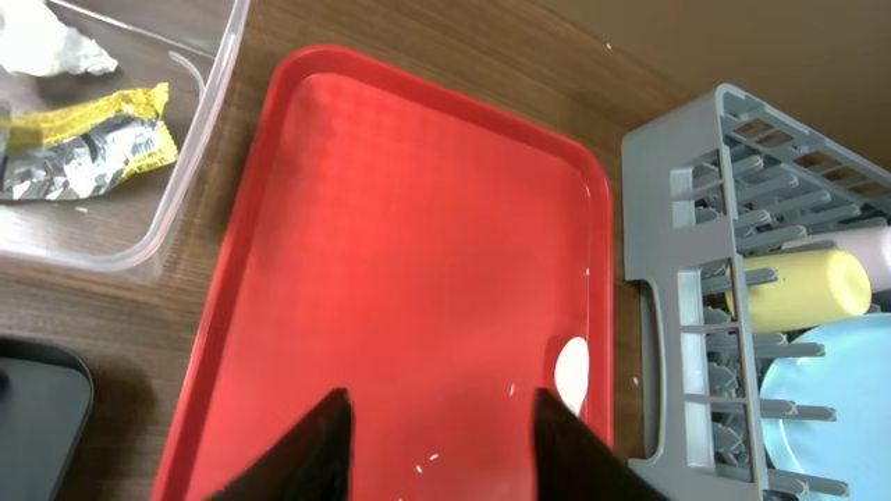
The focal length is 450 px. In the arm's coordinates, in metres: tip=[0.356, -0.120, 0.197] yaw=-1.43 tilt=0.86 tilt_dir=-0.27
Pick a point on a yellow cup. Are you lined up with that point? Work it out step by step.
Yellow cup: pixel (822, 292)
Where the gripper would land if lowered vertically: (299, 399)
Gap right in the picture ≈ 0.381 m
Gap up in the picture ≈ 0.085 m
Picture right, in the arm's axes = (cos(yaw), sin(yaw)) = (cos(-1.43), sin(-1.43)) = (0.140, -0.990)
Picture up, in the arm's axes = (-sin(yaw), cos(yaw)) = (0.990, 0.140)
Move = gap right * picture right + gap up * picture up = 0.381 * (0.140, -0.990) + 0.085 * (0.990, 0.140) = (0.137, -0.365) m
New position = tip + move = (0.356, -0.120) + (0.137, -0.365) = (0.493, -0.485) m
Length of the move = sqrt(0.137^2 + (-0.365)^2) = 0.390 m
Lined up (within 0.02 m)? 0.390 >= 0.02, so no
